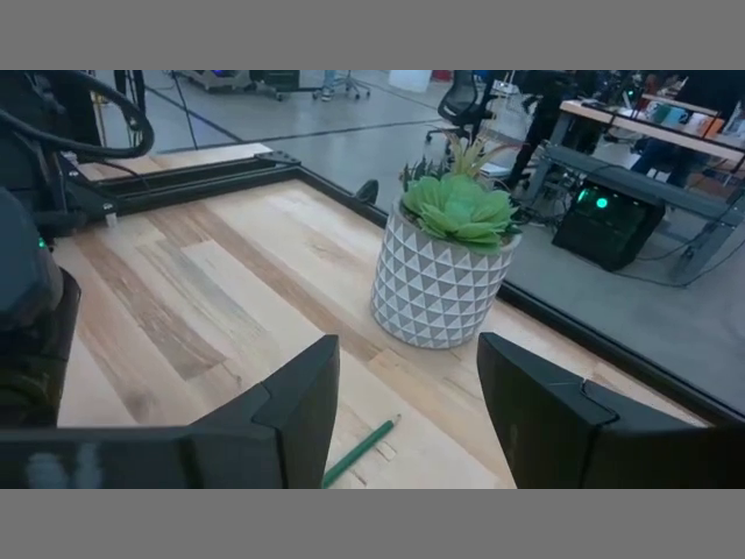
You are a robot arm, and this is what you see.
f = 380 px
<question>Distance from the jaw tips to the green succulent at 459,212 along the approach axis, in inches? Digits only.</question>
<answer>9.2</answer>
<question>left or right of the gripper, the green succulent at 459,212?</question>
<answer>right</answer>
